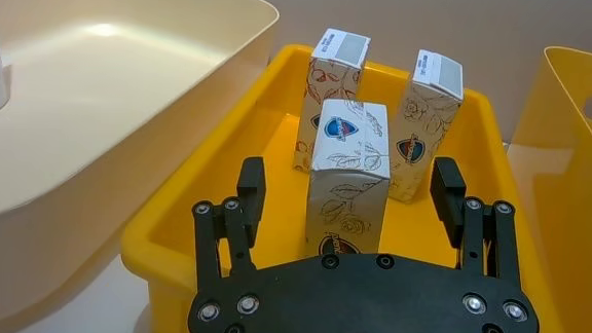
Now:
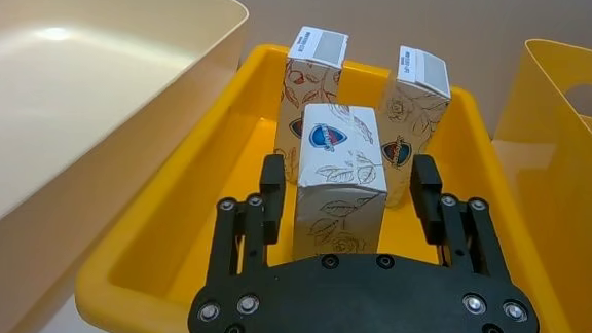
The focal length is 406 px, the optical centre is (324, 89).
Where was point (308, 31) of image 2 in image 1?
[333, 33]
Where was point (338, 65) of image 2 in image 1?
[358, 65]
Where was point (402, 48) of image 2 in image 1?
[421, 52]
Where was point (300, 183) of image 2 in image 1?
[313, 167]
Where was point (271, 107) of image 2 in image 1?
[296, 103]
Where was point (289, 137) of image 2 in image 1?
[310, 130]
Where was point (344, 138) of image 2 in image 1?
[356, 130]
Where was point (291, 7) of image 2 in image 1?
[319, 10]
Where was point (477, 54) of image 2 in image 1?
[497, 60]
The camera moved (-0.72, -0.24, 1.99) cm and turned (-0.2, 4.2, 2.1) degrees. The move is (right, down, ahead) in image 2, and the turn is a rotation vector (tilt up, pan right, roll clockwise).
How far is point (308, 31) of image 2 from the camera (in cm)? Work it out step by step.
In image 1: (333, 33)
Lens distortion: small
Without the rotation = (333, 33) rotated by (0.2, -4.2, -2.1) degrees = (301, 32)
Parallax in x = 301 - 308 = -7 px, too small to triangulate
Depth: about 29.0 cm
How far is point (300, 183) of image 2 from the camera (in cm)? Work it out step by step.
In image 1: (313, 167)
Lens distortion: small
Without the rotation = (313, 167) rotated by (0.2, -4.2, -2.1) degrees = (286, 167)
Parallax in y = 167 - 183 = -16 px
Pixels from centre = 167 - 89 = 78 px
Depth = (focal length * move down - pixels from centre * move ahead) / parallax = (406 * (-0.24) - 78 * 1.99) / (-16) = (-97.44 - 155.22) / (-16) = -252.66 / (-16) = 15.8 cm
